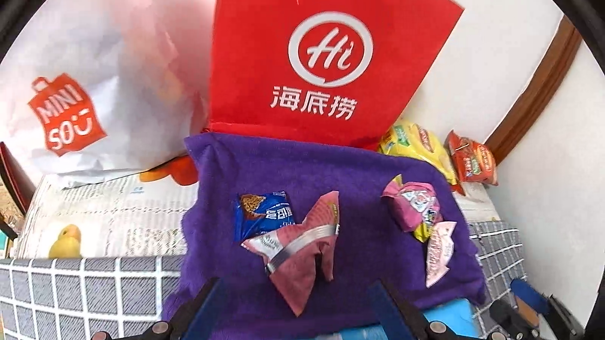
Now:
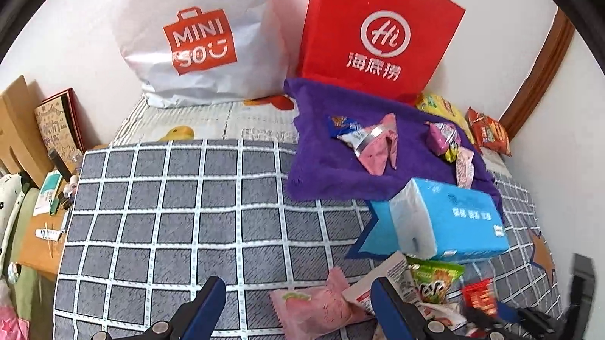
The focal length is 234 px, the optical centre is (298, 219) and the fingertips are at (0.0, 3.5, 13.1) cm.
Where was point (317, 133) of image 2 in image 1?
[211, 242]
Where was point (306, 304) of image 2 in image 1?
out of view
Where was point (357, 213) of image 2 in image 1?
out of view
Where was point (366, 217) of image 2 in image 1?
out of view
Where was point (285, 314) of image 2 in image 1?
out of view
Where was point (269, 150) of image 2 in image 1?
[150, 275]
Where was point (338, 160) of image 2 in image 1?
[240, 286]
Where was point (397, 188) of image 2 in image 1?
[326, 328]
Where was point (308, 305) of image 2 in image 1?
out of view
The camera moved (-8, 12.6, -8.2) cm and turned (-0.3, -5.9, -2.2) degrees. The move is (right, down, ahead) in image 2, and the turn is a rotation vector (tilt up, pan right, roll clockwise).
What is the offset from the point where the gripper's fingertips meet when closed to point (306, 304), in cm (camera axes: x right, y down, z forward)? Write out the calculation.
Match in image 1: out of view, so can't triangulate
Depth ≈ 17.3 cm
Right of the camera ≈ 0.7 cm
Down from the camera ≈ 6.6 cm
From the fingertips = (right, down, depth) − fingertips = (0.7, 6.6, 17.3) − (0.0, 3.5, 13.1) = (0.7, 3.1, 4.2) cm
Between the fingers? no
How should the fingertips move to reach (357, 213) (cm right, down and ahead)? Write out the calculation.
Match in image 1: out of view, so can't triangulate
Depth ≈ 25.2 cm
Right of the camera ≈ 6.5 cm
Down from the camera ≈ -0.7 cm
From the fingertips = (right, down, depth) − fingertips = (6.5, -0.7, 25.2) − (0.0, 3.5, 13.1) = (6.5, -4.2, 12.1) cm
Between the fingers? no
